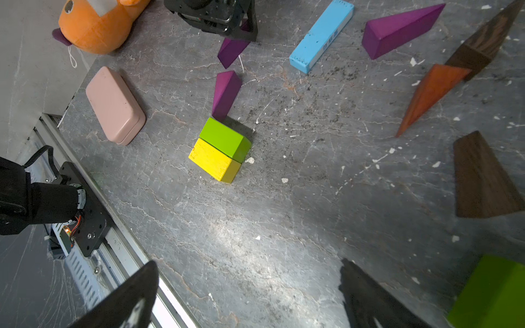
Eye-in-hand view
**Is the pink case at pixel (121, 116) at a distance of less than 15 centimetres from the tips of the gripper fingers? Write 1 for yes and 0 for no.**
0

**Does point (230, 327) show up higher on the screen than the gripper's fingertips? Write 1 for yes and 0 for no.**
0.

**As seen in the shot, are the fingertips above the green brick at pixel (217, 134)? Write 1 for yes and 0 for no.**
0.

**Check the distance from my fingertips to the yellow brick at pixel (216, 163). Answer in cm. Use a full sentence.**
The separation between the fingertips and the yellow brick at pixel (216, 163) measures 14.9 centimetres.

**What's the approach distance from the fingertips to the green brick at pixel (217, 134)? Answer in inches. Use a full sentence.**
The fingertips would come level with the green brick at pixel (217, 134) after a forward move of 6.4 inches.

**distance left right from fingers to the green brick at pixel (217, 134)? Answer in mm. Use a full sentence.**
Measured sideways from the fingers, the position of the green brick at pixel (217, 134) is 47 millimetres left.

